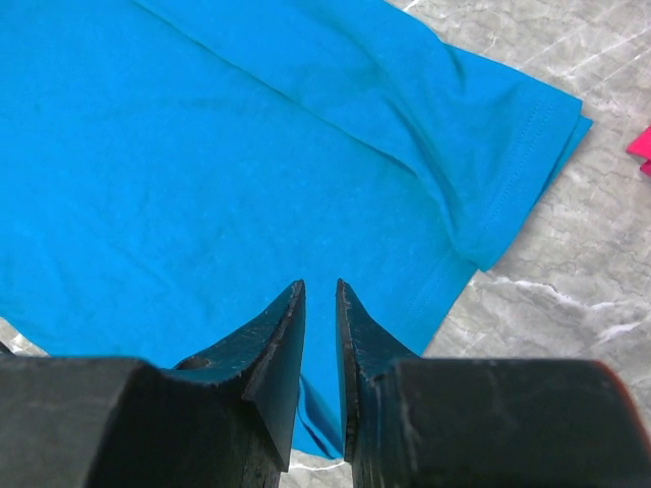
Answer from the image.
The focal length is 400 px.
Query: Give the depth of the spot at (339, 21) relative to the camera. I need it in cm. Leave out the unit.
Result: 22.8
Query: Looking at this photo, what's the depth of the spot at (359, 64) (cm)? Leave out the unit.
Result: 23.1
Query: Find the distance between the spot at (46, 103) and the camera. I need it in cm. Leave out the unit.
Result: 30.0
Query: Camera-to-spot at (149, 288) range (cm)? Leave out the unit.
Result: 29.4
